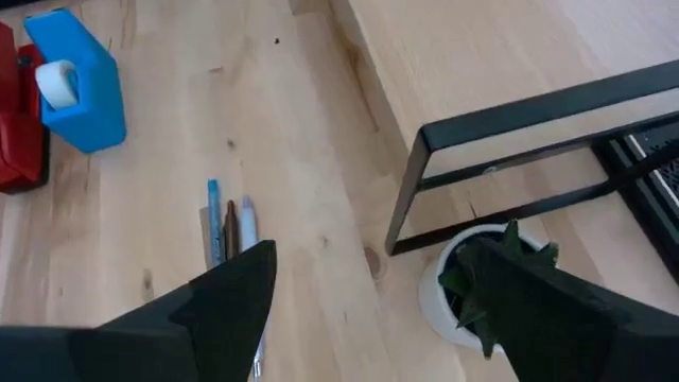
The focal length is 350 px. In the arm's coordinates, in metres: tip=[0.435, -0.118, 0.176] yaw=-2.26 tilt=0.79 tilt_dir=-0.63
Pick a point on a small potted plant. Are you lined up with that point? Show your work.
Small potted plant: at (453, 312)
Where the gripper would land if lowered straight down: (369, 310)
Gap right in the picture ≈ 0.048 m
Gap up in the picture ≈ -0.008 m
Picture right, in the arm's axes = (cos(yaw), sin(yaw)) = (cos(-2.26), sin(-2.26)) = (-0.636, -0.772)
Picture up, in the arm's axes = (-sin(yaw), cos(yaw)) = (0.772, -0.636)
Move = gap right × picture right + gap up × picture up = 0.048 × (-0.636, -0.772) + (-0.008) × (0.772, -0.636) = (-0.037, -0.032) m
Target = tip + move = (0.435, -0.118) + (-0.037, -0.032) = (0.398, -0.150) m
Length of the move = √((-0.037)² + (-0.032)²) = 0.049 m
Lined up (within 0.02 m)? 0.049 ≥ 0.02, so no
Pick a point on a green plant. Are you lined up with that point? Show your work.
Green plant: at (456, 279)
Where the gripper would land if lowered straight down: (369, 310)
Gap right in the picture ≈ 0.051 m
Gap up in the picture ≈ 0.009 m
Picture right, in the arm's axes = (cos(yaw), sin(yaw)) = (cos(-2.26), sin(-2.26)) = (-0.636, -0.772)
Picture up, in the arm's axes = (-sin(yaw), cos(yaw)) = (0.772, -0.636)
Move = gap right × picture right + gap up × picture up = 0.051 × (-0.636, -0.772) + 0.009 × (0.772, -0.636) = (-0.025, -0.045) m
Target = tip + move = (0.435, -0.118) + (-0.025, -0.045) = (0.410, -0.163) m
Length of the move = √((-0.025)² + (-0.045)²) = 0.051 m
Lined up (within 0.02 m)? 0.051 ≥ 0.02, so no
